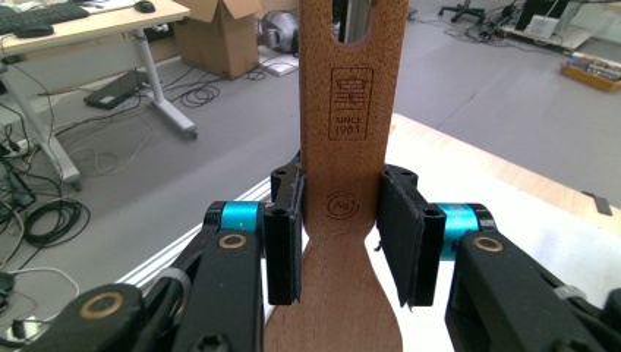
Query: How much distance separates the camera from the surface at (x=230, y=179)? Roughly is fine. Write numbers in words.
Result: One hundred fifty centimetres
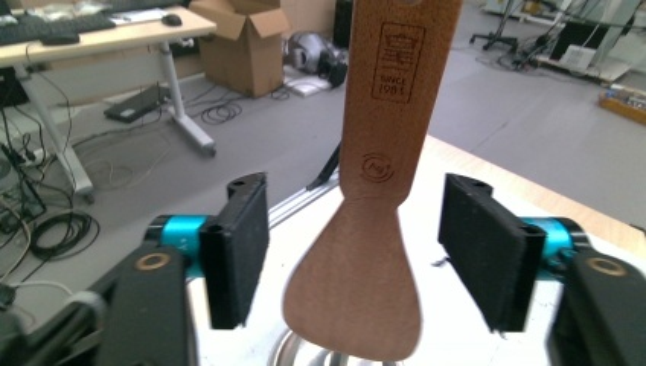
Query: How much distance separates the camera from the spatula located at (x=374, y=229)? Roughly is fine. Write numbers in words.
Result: Thirteen centimetres
